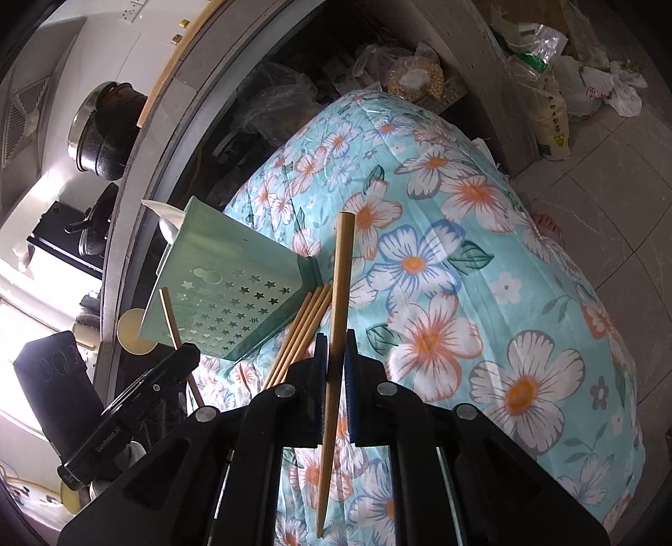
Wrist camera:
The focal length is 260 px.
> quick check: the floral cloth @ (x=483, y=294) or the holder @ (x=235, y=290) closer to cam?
the floral cloth
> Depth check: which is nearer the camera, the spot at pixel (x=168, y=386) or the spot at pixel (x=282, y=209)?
the spot at pixel (x=168, y=386)
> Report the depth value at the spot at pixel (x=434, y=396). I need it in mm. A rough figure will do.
136 mm
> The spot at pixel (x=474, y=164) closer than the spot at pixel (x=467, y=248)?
no
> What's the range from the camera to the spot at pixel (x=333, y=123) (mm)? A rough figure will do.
335 mm
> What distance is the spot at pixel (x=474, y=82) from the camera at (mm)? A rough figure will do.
379 mm
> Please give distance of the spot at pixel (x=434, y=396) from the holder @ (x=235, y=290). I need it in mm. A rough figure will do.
187 mm
